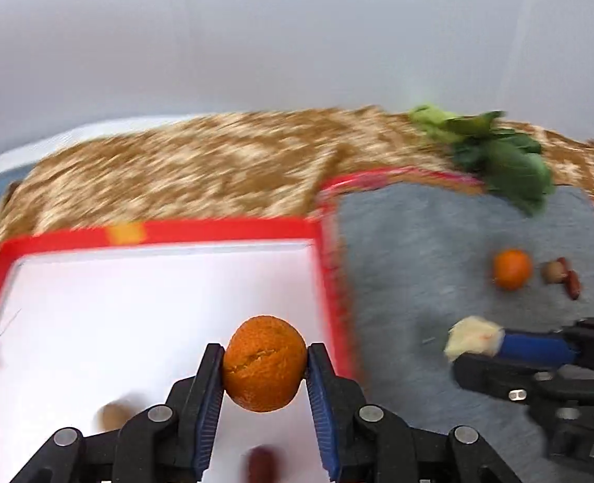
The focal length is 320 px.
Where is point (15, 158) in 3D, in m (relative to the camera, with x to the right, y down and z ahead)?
(-0.358, -0.120, 0.288)

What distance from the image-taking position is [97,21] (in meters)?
0.23

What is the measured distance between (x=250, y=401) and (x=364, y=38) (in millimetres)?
361

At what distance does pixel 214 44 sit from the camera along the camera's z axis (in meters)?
0.29

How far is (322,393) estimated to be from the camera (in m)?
0.09

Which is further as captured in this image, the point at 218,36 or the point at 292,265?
the point at 218,36

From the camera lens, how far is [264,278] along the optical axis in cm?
21.7

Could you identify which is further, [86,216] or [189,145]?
[189,145]

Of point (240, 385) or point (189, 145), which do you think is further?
point (189, 145)

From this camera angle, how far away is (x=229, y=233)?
0.22m

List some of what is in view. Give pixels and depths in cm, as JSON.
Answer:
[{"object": "tangerine", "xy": [264, 362], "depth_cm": 9.8}]

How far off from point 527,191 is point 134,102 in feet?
1.40

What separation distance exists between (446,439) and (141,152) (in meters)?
0.33

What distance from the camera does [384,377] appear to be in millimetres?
179

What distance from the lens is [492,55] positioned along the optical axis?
0.31 m

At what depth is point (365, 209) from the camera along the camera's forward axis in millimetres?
246

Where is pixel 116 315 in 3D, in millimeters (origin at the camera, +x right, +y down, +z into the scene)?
(-121, 48, 187)

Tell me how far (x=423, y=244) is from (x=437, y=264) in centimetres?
1.9
